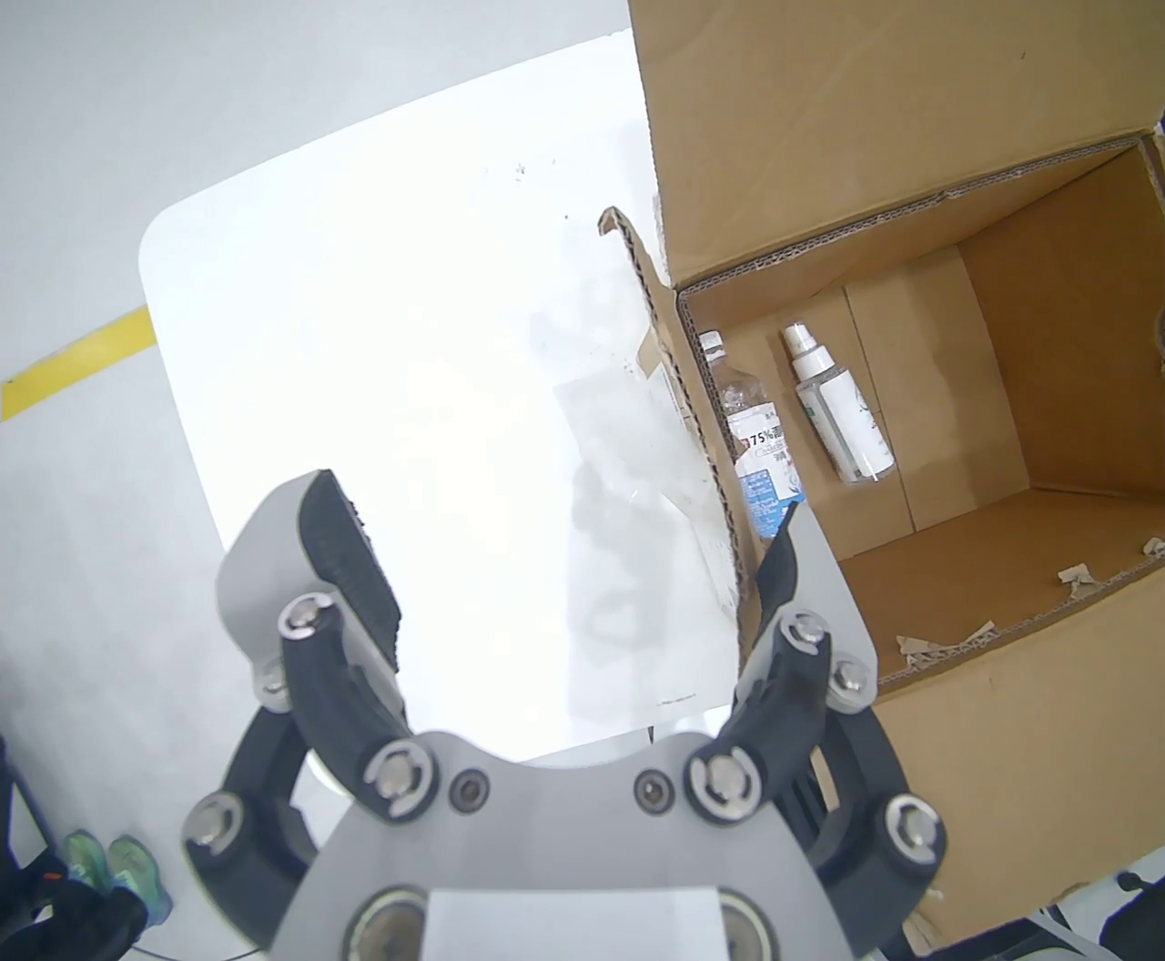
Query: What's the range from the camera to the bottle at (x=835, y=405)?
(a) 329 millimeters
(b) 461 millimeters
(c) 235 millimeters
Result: a
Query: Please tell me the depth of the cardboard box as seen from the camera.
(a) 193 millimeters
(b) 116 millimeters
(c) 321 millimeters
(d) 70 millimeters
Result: a
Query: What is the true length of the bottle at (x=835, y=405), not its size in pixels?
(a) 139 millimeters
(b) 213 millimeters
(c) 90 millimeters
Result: a
